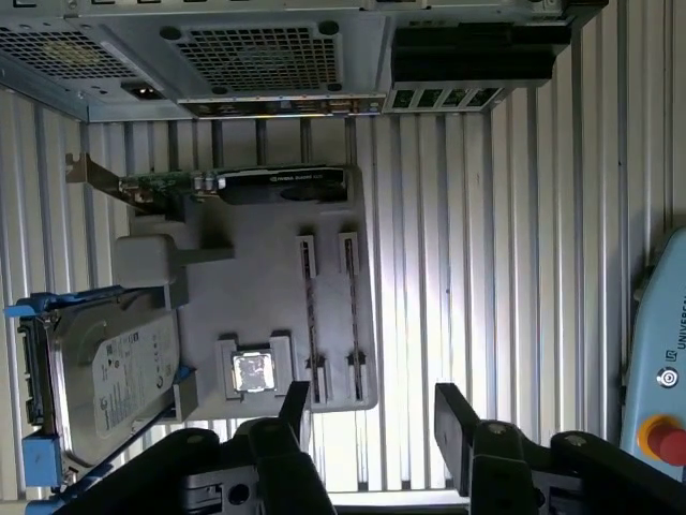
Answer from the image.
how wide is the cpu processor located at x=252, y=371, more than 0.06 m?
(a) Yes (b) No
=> (b)
